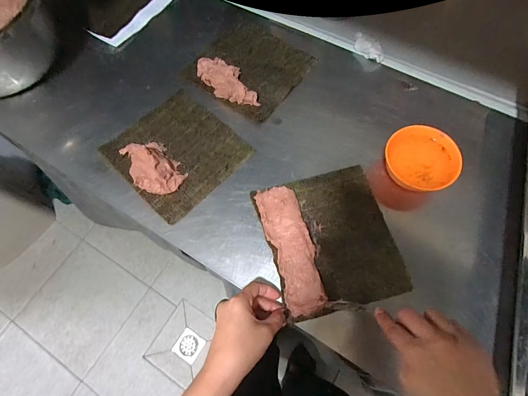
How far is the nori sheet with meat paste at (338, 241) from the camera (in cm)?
43.3
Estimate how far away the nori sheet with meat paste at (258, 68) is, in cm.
55.5
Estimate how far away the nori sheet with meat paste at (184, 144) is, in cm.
49.1
